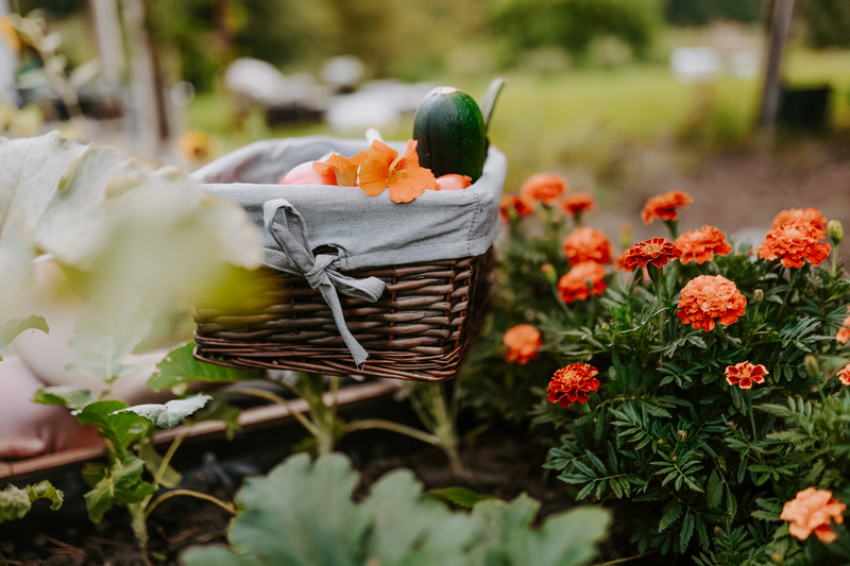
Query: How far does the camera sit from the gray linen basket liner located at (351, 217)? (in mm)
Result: I'd estimate 670 mm.
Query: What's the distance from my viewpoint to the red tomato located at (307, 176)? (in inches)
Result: Close to 28.3 in.
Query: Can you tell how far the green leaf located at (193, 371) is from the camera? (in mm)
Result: About 800 mm from the camera.
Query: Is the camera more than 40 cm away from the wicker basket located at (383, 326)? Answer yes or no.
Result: Yes
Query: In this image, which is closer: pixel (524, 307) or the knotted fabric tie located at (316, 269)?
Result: It looks like the knotted fabric tie located at (316, 269) is nearer.
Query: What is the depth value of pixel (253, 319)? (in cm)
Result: Estimated at 71.1 cm.
